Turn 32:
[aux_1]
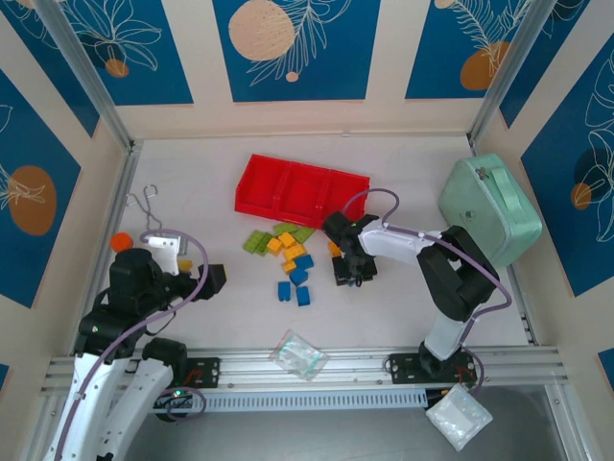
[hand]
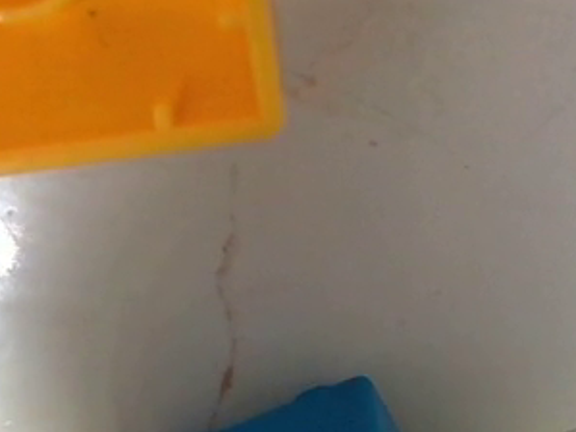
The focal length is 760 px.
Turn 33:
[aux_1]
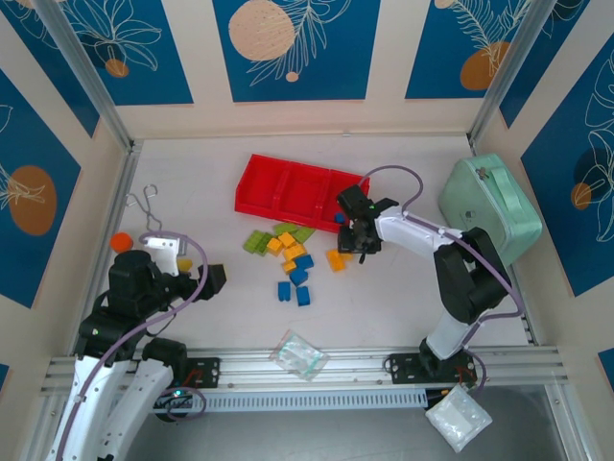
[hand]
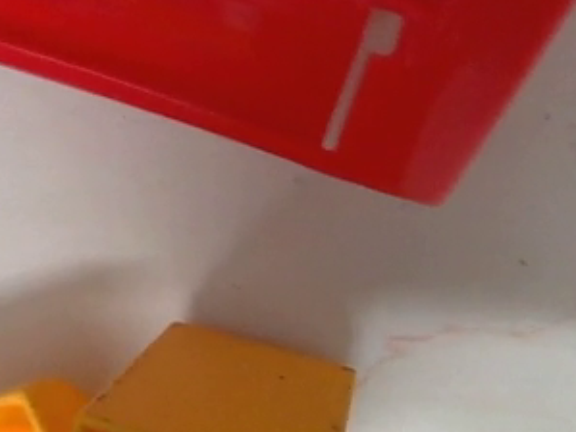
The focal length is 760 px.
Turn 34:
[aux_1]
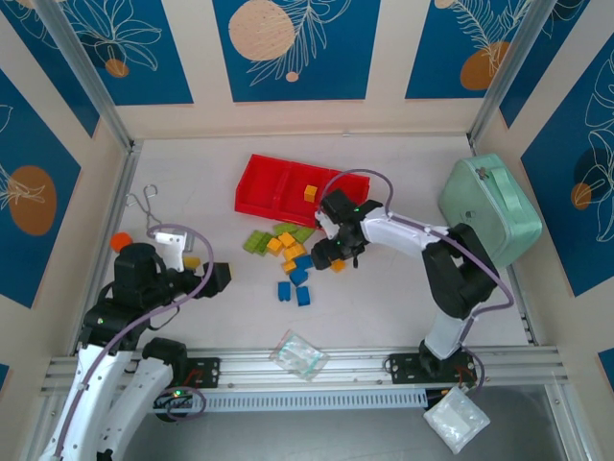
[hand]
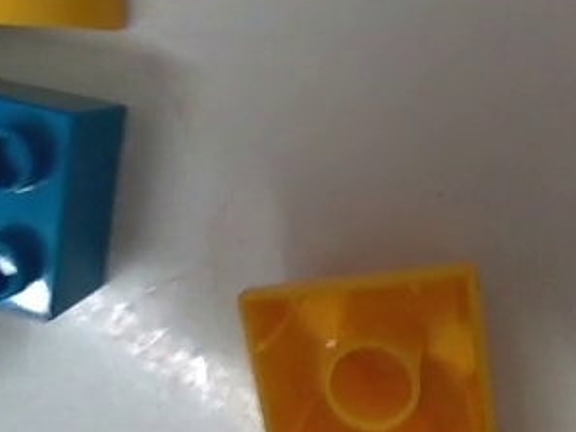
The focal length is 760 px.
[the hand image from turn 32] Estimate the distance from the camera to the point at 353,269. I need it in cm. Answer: 8.1 centimetres
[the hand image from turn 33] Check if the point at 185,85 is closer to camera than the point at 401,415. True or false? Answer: true
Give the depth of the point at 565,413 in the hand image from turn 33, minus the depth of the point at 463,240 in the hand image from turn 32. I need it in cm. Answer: 4.7 centimetres
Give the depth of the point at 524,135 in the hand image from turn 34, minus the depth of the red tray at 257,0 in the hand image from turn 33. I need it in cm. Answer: 3.7 centimetres
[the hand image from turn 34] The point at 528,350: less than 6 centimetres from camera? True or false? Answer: false
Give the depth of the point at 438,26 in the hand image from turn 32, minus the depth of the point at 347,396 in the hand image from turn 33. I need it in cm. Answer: -4.2 centimetres
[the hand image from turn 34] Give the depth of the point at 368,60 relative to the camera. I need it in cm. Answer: 11.5 centimetres
